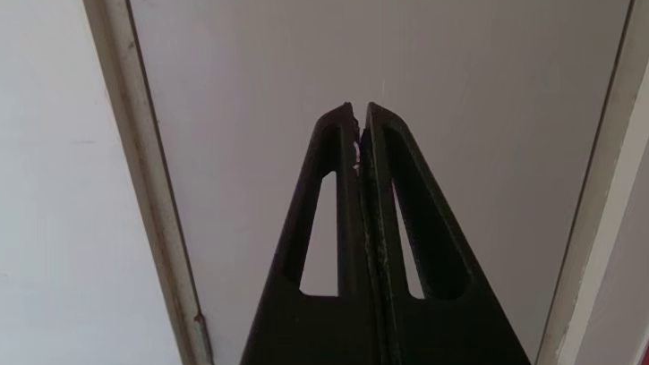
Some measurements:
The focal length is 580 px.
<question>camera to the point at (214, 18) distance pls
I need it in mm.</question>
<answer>590 millimetres</answer>
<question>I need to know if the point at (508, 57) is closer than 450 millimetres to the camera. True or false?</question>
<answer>false</answer>
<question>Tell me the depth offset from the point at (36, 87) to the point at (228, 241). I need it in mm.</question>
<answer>176 millimetres</answer>
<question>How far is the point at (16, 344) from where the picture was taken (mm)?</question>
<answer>882 millimetres</answer>
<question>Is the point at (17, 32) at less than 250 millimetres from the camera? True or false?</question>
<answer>false</answer>
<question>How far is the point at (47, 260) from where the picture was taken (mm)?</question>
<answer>770 millimetres</answer>
